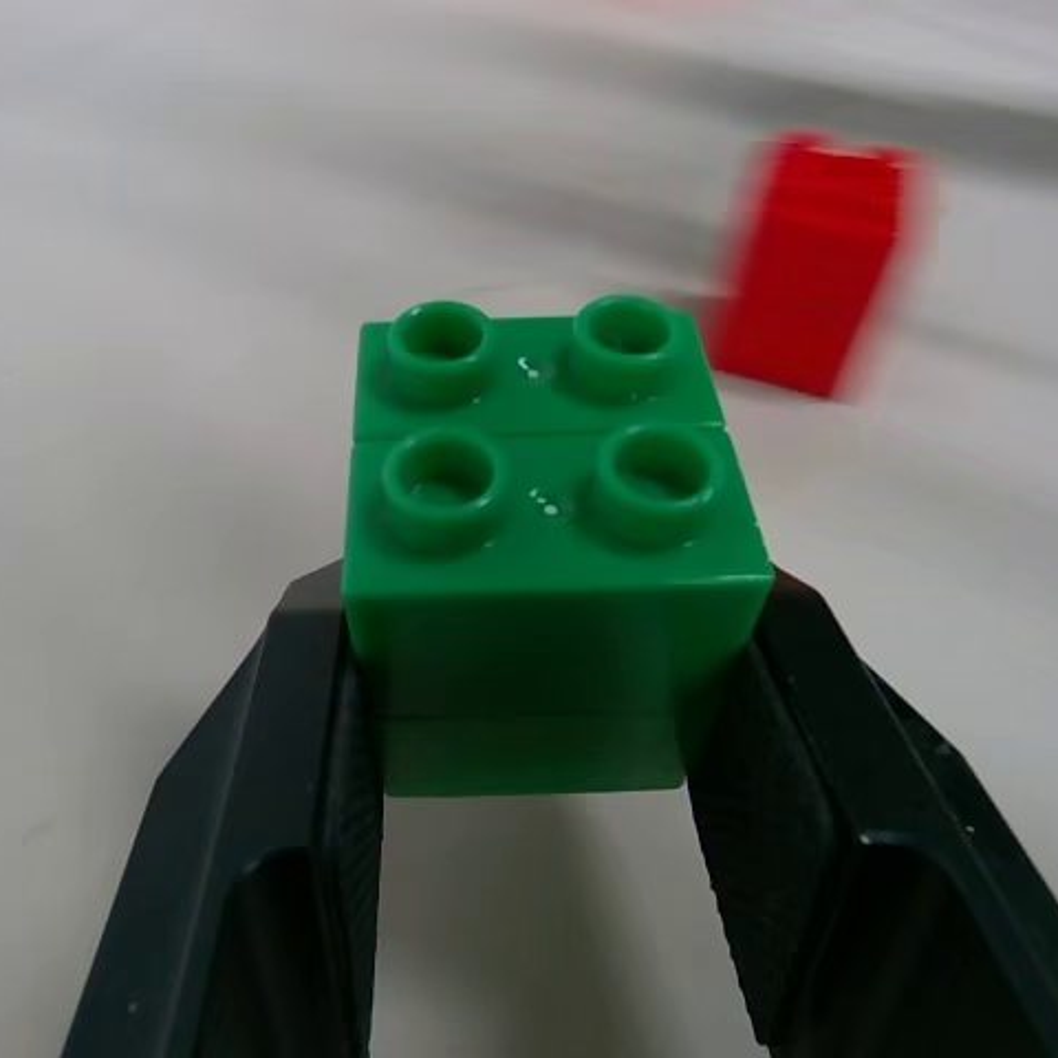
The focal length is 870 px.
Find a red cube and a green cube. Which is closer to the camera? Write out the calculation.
Red cube: at (814, 261), depth ≈ 16.6 cm
Green cube: at (545, 538), depth ≈ 7.0 cm
Comparison: 7.0 < 16.6
Closer: green cube
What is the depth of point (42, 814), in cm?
11.3
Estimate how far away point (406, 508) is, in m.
0.068
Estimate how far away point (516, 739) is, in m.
0.083
